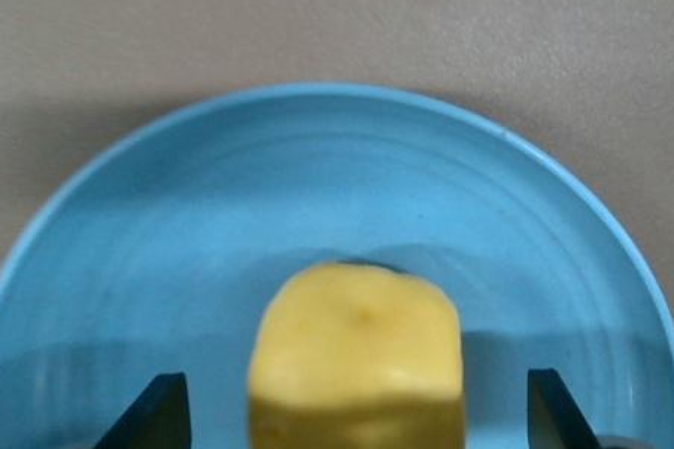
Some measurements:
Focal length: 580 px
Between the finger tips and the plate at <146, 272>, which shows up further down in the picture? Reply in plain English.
In the picture, the finger tips appear further down.
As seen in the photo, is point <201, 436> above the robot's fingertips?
No.
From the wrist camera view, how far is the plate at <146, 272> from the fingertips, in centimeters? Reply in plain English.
Right now, the plate at <146, 272> is 6.9 centimeters from the gripper tips.
